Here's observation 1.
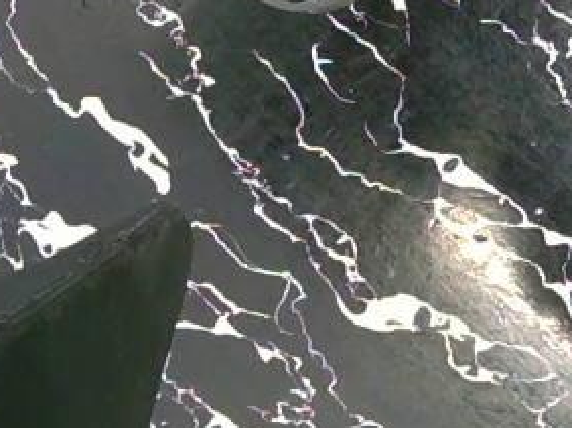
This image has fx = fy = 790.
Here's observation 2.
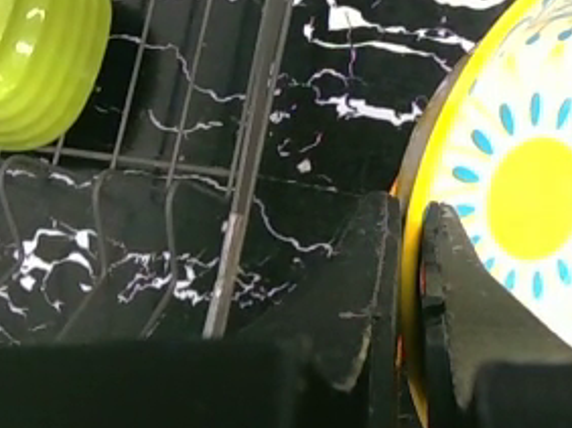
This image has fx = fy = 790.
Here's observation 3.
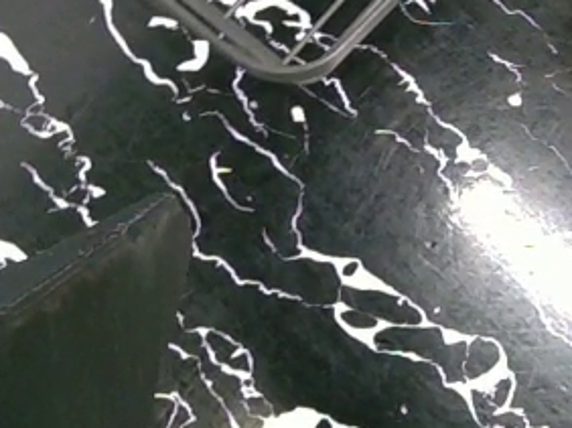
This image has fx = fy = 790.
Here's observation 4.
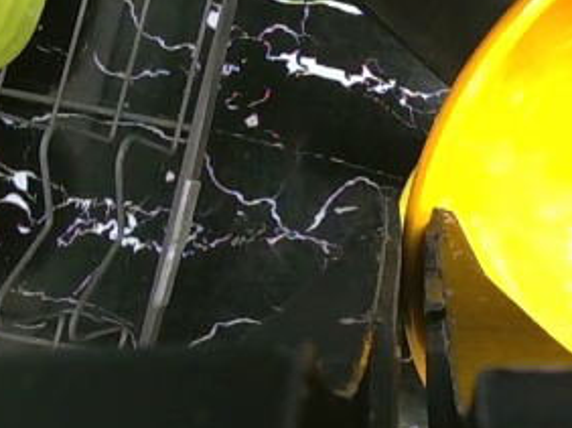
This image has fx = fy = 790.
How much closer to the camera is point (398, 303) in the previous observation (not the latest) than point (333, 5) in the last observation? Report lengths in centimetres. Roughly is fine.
9 centimeters.
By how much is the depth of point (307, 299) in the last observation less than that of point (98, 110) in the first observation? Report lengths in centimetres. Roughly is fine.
25 centimeters.
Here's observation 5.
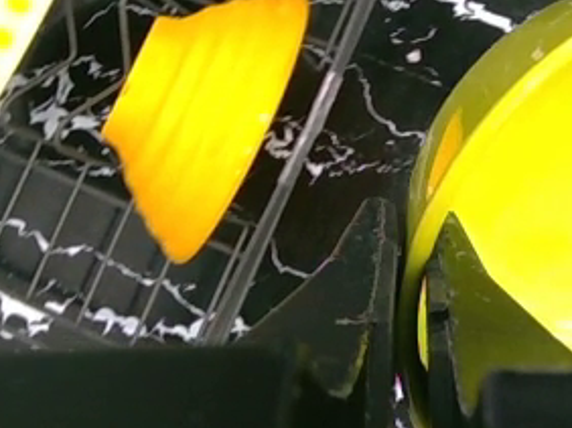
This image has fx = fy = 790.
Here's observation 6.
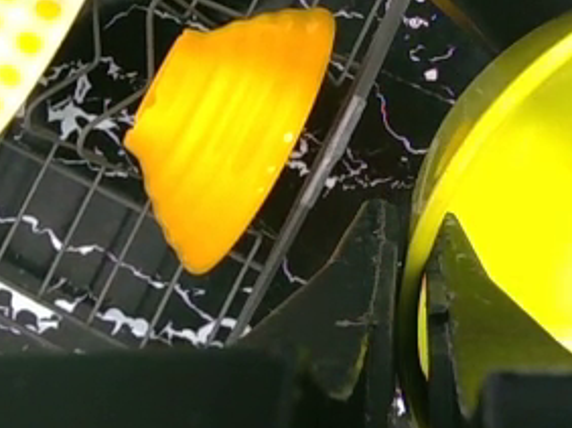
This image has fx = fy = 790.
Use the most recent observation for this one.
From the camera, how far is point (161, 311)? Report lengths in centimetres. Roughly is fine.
43 centimeters.
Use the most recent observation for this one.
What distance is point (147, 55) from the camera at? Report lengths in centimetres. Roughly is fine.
45 centimeters.
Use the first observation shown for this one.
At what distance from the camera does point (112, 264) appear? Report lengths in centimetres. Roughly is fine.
12 centimeters.
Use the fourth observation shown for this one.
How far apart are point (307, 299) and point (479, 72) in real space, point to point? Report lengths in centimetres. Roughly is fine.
5 centimeters.
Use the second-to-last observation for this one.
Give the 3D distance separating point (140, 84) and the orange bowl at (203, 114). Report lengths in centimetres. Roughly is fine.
3 centimeters.
